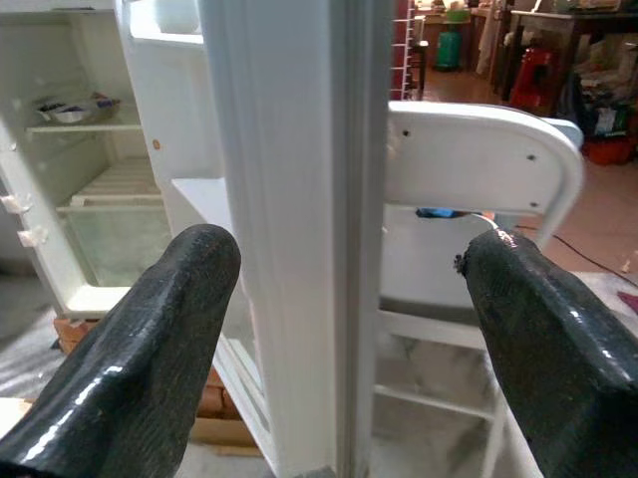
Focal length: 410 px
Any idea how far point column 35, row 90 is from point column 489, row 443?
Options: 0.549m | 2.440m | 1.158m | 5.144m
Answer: 1.158m
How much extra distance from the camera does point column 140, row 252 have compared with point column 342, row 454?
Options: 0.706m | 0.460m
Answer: 0.460m
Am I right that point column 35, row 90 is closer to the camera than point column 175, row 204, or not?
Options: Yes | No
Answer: No
